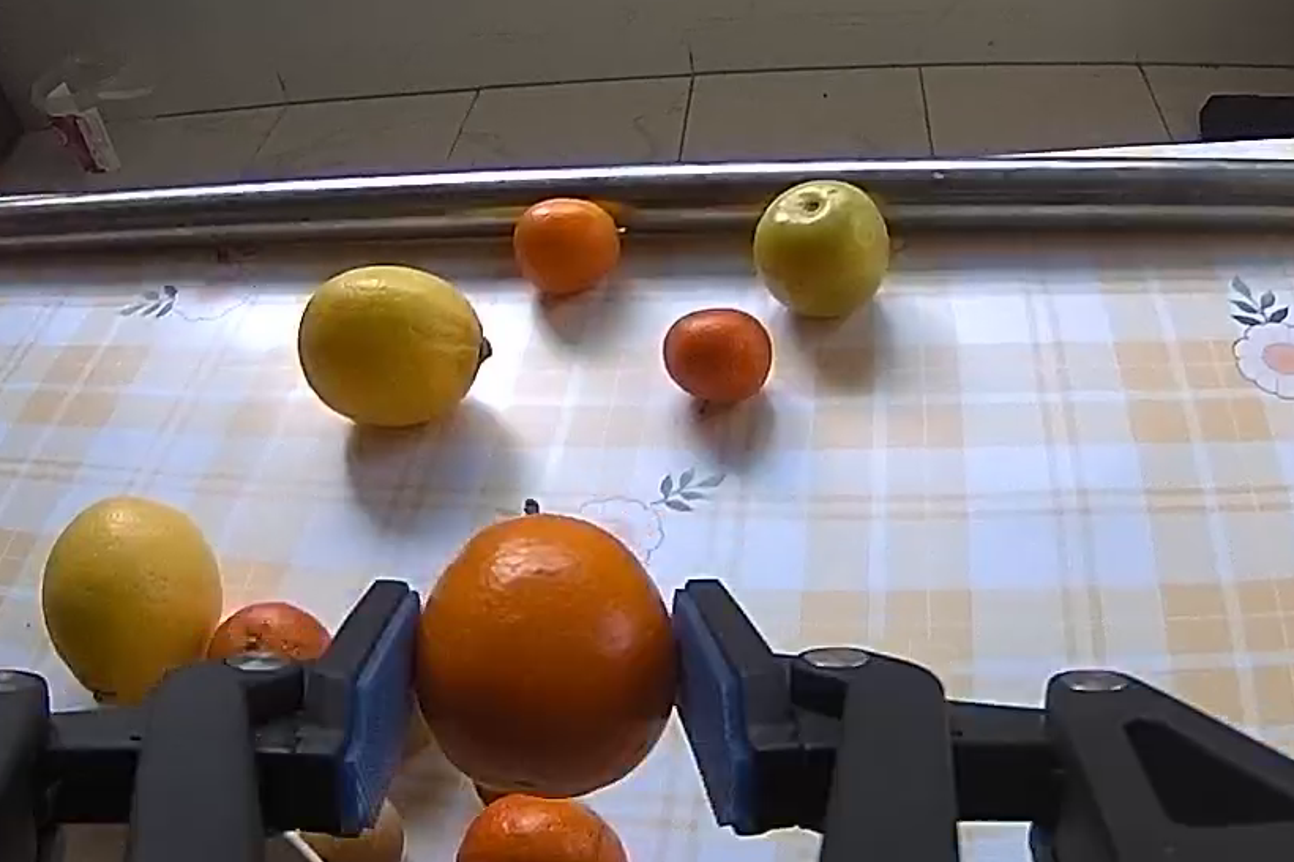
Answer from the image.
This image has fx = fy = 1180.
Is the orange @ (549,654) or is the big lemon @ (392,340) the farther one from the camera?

The big lemon

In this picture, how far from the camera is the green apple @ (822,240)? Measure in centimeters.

38.8 centimeters

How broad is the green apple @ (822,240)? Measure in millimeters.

47 millimeters

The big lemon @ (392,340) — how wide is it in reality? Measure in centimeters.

6.0 centimeters

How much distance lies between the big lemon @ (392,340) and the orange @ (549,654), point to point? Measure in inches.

10.3 inches

